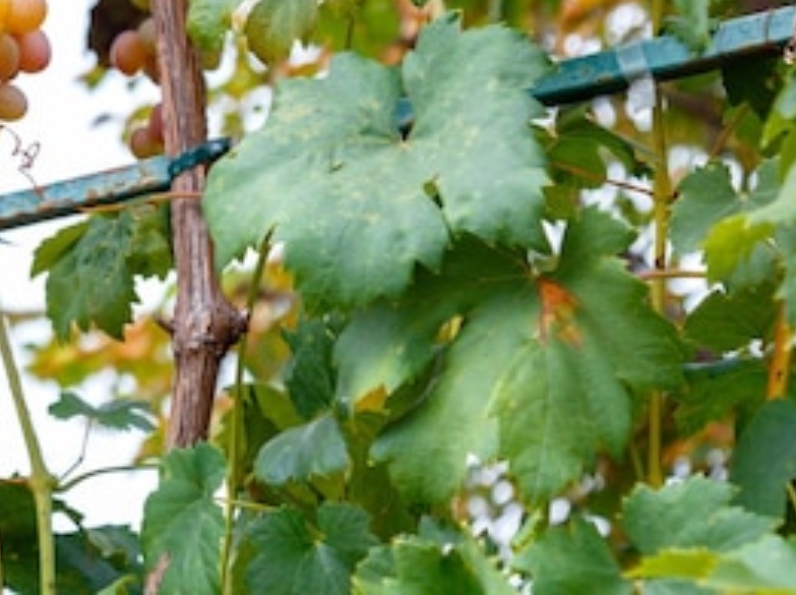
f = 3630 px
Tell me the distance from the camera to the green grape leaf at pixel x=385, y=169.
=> About 1.37 metres from the camera.
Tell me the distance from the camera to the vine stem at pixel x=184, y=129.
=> About 1.56 metres from the camera.
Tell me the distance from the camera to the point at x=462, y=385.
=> About 1.35 metres from the camera.
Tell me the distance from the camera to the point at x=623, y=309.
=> About 1.34 metres from the camera.
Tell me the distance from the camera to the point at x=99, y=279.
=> About 1.73 metres from the camera.
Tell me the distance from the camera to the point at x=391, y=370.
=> About 1.37 metres from the camera.
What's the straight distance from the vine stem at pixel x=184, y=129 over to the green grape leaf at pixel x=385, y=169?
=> Just about 0.20 metres.
